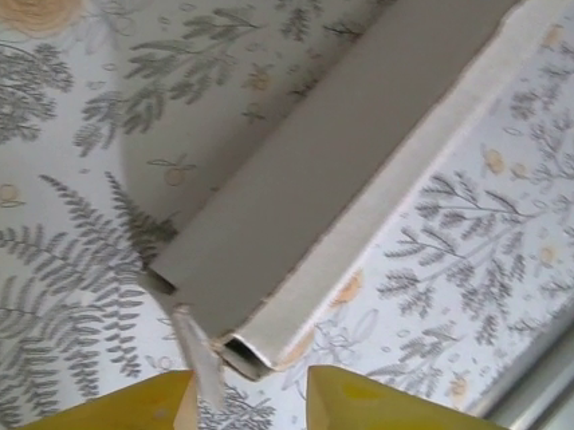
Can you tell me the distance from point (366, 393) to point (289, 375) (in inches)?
7.55

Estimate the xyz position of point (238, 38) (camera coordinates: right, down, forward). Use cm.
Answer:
(-2.4, -8.7, 25.4)

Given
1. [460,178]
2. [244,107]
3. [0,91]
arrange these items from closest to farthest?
[0,91], [244,107], [460,178]

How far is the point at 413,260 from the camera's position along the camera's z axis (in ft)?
0.960

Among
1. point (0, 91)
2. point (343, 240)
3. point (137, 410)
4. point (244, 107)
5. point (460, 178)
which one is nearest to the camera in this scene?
point (137, 410)

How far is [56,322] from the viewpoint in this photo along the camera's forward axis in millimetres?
224

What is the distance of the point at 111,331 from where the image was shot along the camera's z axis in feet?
0.765

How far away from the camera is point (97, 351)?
23.1 cm

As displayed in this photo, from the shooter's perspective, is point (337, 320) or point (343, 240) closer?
point (343, 240)

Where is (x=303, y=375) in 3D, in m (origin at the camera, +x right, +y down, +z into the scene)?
(0.008, 0.082, 0.269)

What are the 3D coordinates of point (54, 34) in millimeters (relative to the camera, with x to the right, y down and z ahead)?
(-104, -81, 222)

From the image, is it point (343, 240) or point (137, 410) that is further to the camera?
point (343, 240)

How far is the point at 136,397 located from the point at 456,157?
259mm

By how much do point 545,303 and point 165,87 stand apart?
0.255 meters

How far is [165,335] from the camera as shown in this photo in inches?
9.54

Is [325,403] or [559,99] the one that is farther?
[559,99]

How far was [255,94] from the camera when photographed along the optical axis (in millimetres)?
258

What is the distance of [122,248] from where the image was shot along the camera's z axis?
0.234 meters

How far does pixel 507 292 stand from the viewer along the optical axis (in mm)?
317

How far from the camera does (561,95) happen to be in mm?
331

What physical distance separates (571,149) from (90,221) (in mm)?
287

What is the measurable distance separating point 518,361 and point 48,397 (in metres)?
0.260

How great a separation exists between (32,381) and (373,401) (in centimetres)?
19.4
